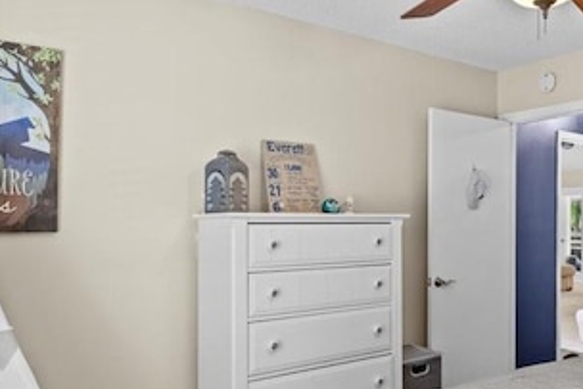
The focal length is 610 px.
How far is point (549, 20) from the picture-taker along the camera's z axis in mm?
3095

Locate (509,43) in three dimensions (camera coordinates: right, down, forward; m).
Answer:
(1.32, -0.93, 3.54)

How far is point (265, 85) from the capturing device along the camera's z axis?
10.9 feet

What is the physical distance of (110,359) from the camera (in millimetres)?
2895

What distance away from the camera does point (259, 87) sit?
10.8 ft

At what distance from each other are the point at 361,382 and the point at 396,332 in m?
0.32

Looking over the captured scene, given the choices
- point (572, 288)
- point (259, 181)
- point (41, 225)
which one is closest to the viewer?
point (41, 225)

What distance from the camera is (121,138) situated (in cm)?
295

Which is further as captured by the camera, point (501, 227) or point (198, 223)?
point (501, 227)

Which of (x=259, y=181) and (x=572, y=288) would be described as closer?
(x=259, y=181)

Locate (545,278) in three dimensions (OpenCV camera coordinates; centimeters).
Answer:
(198, 66, 445)

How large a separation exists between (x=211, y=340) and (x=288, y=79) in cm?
142

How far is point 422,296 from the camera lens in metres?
3.76

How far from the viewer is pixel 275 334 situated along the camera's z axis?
108 inches

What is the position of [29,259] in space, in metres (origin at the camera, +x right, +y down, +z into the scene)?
(-1.04, 0.27, 2.75)

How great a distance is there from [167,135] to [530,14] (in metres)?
1.94

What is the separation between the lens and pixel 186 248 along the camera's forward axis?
3075 mm

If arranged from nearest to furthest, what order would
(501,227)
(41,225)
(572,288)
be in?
(41,225) → (501,227) → (572,288)

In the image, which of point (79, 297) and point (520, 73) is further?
point (520, 73)

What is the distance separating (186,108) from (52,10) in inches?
26.1

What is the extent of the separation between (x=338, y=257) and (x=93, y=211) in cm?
110

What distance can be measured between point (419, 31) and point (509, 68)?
103 centimetres

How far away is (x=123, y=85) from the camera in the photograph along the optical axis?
296 centimetres
